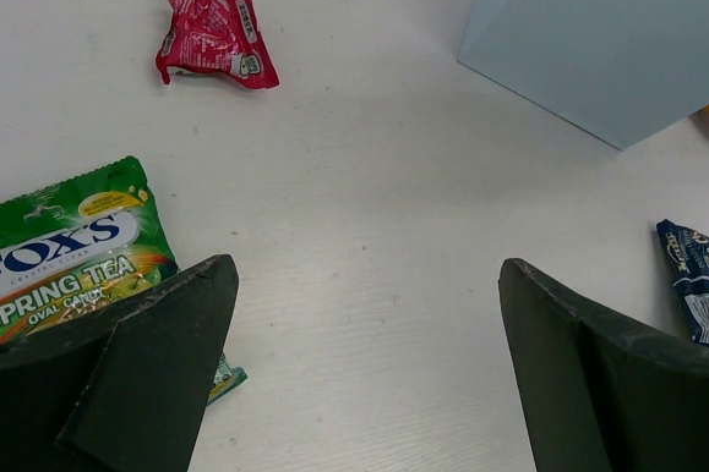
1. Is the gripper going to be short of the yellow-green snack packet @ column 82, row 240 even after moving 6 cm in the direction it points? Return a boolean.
True
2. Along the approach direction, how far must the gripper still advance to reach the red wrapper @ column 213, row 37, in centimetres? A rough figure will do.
23 cm
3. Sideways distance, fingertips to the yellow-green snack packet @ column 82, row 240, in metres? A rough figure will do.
Left 0.17 m
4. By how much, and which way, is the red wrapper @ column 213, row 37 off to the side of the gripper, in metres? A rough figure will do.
Left 0.12 m
